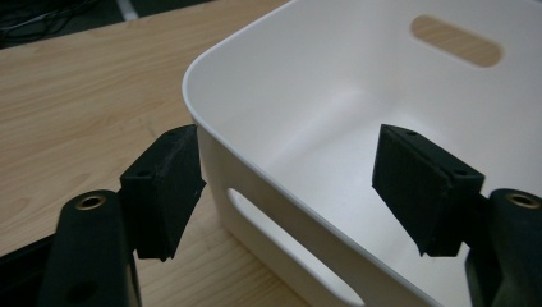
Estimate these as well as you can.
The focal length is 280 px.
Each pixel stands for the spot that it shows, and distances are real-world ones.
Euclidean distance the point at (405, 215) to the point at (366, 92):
26.1 cm
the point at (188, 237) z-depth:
23.8 cm
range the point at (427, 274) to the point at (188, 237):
20.3 cm
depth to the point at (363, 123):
30.7 cm
